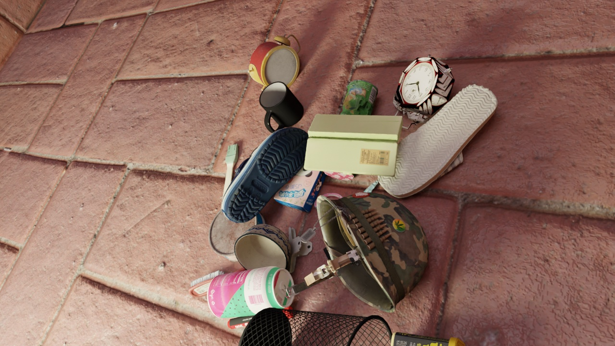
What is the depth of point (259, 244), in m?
0.879
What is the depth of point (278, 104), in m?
1.043
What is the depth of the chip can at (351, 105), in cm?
96.5
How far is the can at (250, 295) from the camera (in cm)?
87.8
